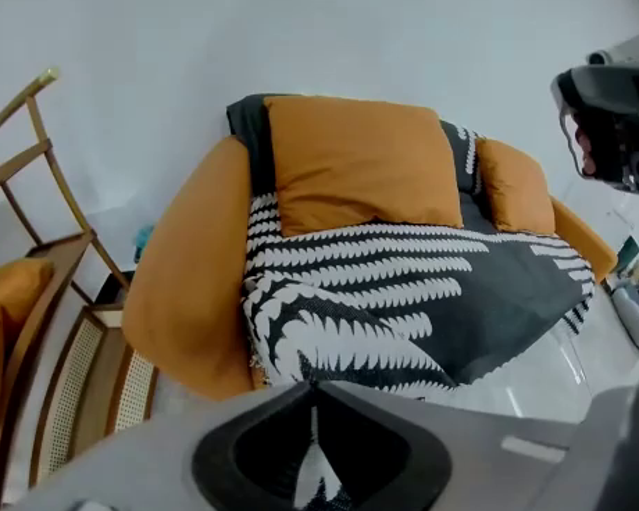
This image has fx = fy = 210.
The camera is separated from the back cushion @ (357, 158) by 44 cm.
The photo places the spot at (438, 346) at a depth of 30 cm.
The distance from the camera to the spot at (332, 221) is 45 cm.
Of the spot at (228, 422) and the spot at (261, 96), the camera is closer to the spot at (228, 422).
